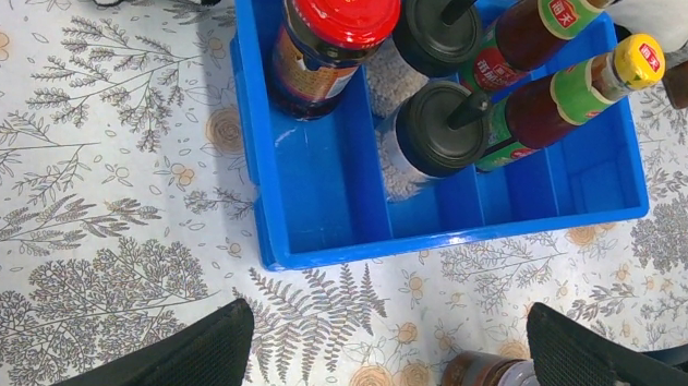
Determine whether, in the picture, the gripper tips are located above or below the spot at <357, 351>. Above.
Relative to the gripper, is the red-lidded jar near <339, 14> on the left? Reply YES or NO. YES.
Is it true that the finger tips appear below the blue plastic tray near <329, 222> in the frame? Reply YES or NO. YES.
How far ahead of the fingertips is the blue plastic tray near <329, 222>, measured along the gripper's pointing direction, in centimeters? Approximately 18.6 centimeters.
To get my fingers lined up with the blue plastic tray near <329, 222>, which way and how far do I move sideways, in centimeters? 5.5 centimeters left.
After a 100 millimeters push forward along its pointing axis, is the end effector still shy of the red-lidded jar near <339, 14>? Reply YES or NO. YES.
